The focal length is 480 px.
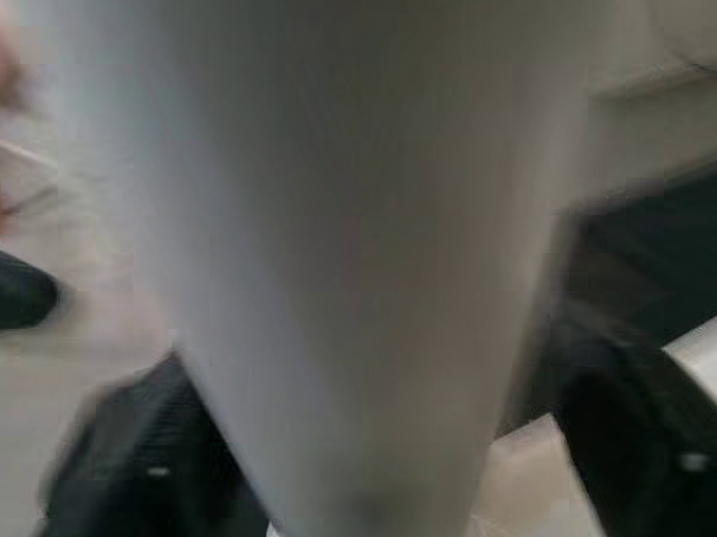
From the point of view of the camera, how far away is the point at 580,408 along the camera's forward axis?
0.08m

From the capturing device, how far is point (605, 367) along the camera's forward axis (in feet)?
0.22

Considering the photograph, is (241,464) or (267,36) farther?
(241,464)

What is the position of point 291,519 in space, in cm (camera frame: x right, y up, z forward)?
(-1.0, -3.7, 7.1)

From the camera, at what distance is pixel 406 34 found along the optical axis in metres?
0.03

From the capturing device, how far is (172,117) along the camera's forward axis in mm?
34

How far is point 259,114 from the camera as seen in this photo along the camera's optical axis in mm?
34

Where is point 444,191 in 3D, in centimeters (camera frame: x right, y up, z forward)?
(0.6, 0.6, 3.6)

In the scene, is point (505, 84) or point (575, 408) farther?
point (575, 408)

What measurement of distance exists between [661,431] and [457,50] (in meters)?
0.06

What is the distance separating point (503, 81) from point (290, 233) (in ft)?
0.06

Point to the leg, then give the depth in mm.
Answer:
[338,250], 39 mm

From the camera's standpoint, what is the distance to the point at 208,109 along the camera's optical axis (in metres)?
0.03

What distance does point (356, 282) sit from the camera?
4.0 centimetres

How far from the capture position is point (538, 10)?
0.100ft

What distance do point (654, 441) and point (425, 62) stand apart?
59 mm

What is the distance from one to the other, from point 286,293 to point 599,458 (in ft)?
0.20
